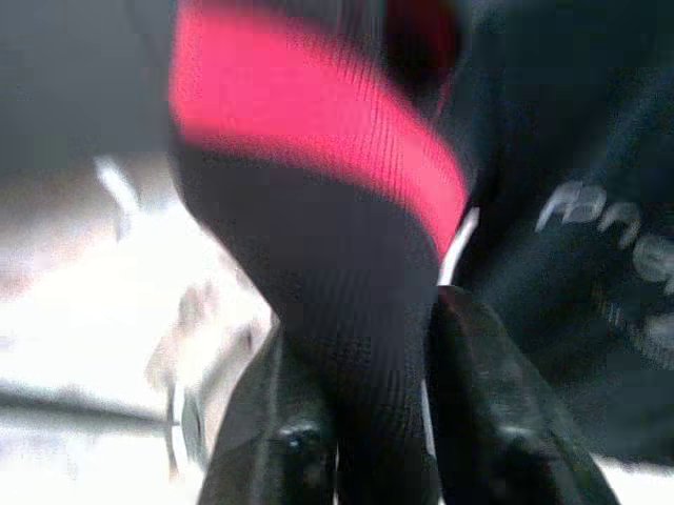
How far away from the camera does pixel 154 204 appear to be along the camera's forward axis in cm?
103.6

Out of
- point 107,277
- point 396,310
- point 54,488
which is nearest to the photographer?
point 396,310

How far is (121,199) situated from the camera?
104.0 centimetres

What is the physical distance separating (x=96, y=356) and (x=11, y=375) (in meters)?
0.158

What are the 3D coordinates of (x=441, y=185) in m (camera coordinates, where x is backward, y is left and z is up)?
(-0.069, -0.016, 0.012)

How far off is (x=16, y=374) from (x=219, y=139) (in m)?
0.995

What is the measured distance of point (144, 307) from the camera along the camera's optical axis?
0.884 meters

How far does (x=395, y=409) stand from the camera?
61 mm

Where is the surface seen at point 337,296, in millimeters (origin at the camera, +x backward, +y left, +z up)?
(-58, 0, -5)

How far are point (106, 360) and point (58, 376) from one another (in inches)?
3.52

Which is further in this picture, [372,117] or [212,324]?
[212,324]

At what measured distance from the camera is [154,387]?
2.608ft

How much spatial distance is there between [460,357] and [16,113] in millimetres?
977

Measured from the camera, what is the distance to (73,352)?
83.3 cm

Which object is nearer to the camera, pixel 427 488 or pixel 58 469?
pixel 427 488

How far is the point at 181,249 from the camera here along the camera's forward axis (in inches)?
37.82

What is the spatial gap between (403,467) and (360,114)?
0.172ft

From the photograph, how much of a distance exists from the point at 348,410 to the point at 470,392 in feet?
0.057

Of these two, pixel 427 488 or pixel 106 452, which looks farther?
pixel 106 452

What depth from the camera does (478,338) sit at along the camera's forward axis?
0.221ft

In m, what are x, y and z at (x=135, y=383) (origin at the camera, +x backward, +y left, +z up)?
(-0.799, 0.385, -0.237)

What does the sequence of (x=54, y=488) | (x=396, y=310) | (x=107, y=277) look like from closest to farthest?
1. (x=396, y=310)
2. (x=54, y=488)
3. (x=107, y=277)

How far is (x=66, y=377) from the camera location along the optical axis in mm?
808
